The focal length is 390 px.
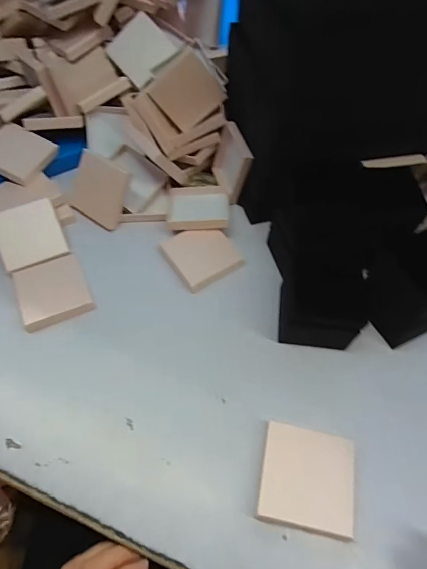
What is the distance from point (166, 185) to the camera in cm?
52.7

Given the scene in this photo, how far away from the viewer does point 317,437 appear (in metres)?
0.349

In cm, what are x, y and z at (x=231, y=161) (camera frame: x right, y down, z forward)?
(2.4, -16.0, 51.0)

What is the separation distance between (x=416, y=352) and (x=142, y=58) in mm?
518

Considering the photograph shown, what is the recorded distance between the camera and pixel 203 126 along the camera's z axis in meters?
0.511

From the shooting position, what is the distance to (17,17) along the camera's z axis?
57.9 centimetres

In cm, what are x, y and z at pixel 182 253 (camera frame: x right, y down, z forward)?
(-3.7, -3.7, 46.4)

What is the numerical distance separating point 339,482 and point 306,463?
0.097 feet

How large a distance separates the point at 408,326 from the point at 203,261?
22.8cm

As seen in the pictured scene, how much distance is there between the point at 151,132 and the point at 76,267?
0.653 ft

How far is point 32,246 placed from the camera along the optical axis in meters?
0.459

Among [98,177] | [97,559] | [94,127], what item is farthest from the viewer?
[94,127]

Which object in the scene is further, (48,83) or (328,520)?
(48,83)

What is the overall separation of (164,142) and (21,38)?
0.998 feet

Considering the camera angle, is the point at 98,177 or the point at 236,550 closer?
the point at 236,550

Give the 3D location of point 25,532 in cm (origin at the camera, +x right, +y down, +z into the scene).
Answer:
(-24.5, 32.4, 51.1)

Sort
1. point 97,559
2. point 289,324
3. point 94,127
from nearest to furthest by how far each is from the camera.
point 97,559 < point 289,324 < point 94,127

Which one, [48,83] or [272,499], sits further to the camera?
[48,83]

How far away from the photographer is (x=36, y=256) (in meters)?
0.459

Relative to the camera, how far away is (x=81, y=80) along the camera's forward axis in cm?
57.2

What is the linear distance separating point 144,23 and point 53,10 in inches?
4.90

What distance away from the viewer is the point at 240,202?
0.516 m

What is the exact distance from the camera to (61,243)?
0.469 metres
